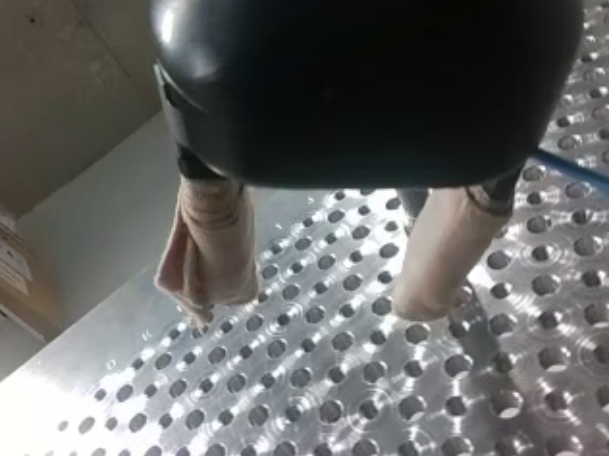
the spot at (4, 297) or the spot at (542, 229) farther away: the spot at (4, 297)
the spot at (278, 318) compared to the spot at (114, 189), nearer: the spot at (278, 318)
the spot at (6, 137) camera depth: 6.9 feet
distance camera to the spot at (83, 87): 7.2 feet
